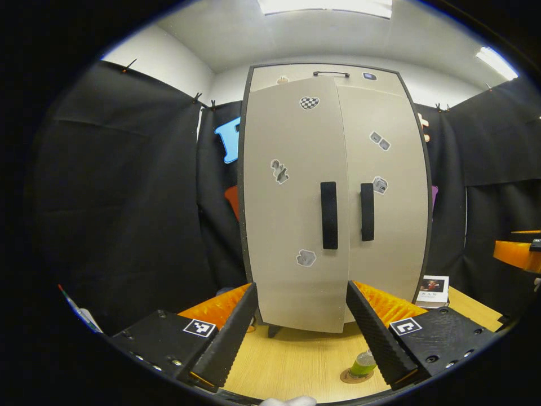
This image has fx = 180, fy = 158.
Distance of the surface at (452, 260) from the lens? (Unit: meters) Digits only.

0.634

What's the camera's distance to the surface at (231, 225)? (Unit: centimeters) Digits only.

103.3

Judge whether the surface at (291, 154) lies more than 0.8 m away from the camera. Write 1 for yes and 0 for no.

0

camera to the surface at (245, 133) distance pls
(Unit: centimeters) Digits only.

39.2

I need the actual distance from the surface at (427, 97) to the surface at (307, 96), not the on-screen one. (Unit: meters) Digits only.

1.484

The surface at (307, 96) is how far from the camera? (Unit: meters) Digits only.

0.317

